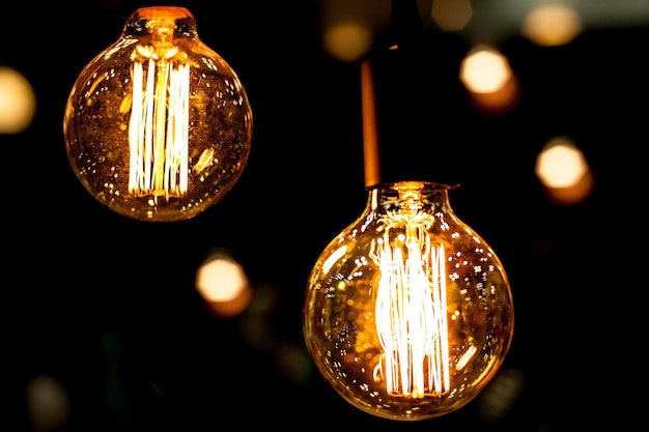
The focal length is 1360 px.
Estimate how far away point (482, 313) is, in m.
0.63
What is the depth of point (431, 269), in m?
0.64
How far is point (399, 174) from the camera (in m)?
0.65
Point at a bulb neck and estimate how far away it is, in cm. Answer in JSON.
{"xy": [410, 197], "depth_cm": 67.1}
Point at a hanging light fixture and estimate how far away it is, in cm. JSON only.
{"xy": [159, 120], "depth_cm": 63.1}
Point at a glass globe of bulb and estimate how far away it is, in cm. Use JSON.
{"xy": [408, 306], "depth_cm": 64.0}
